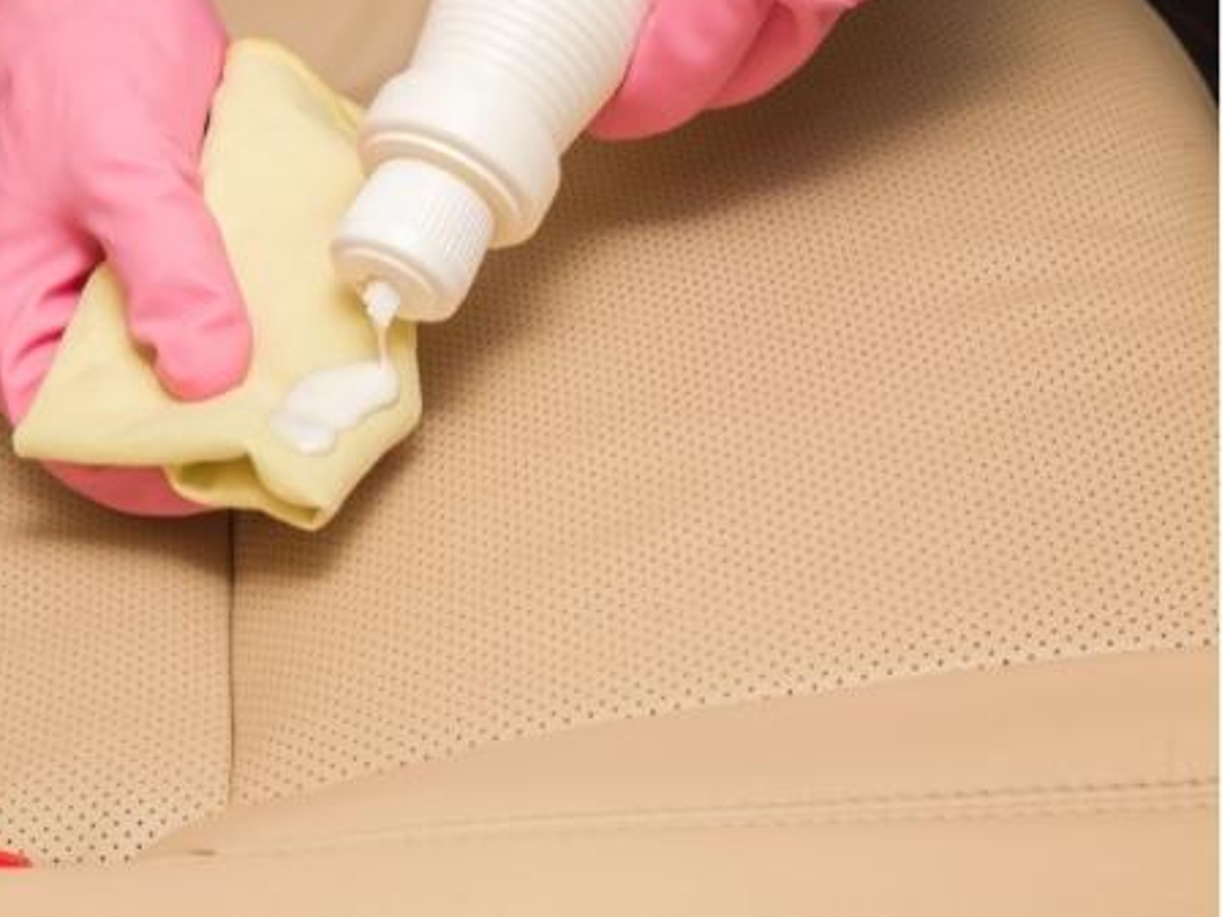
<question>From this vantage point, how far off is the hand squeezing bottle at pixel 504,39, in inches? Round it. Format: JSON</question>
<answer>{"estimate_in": 31}</answer>
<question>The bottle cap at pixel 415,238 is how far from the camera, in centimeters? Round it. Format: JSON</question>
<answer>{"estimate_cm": 76}</answer>
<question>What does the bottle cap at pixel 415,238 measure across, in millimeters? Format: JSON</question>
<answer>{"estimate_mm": 38}</answer>
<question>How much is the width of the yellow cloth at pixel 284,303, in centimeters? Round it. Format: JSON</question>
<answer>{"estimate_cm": 9}</answer>
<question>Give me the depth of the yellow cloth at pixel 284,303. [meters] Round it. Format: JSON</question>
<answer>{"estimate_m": 0.81}</answer>
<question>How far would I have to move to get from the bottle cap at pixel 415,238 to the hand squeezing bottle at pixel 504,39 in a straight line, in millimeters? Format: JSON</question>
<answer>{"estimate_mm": 58}</answer>
